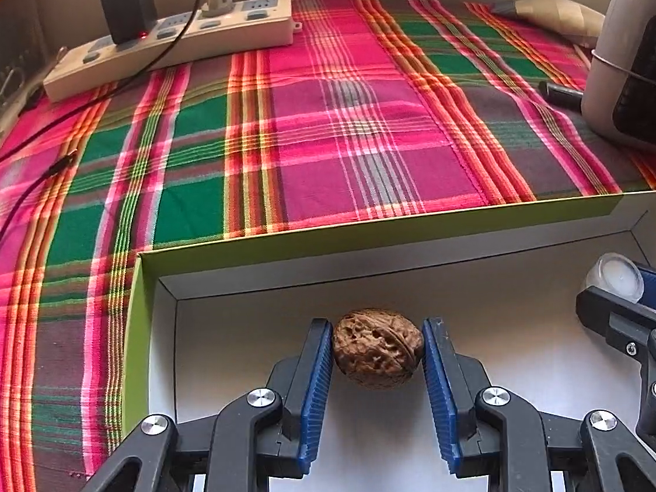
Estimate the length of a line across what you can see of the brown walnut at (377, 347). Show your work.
True size ≈ 2.6 cm
Edge pixels: (375, 388), (379, 309)
Apparent size = √((379 − 375)² + (388 − 309)²) = 79 px
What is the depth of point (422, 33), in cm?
29.9
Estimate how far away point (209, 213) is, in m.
0.159
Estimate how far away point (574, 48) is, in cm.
33.7
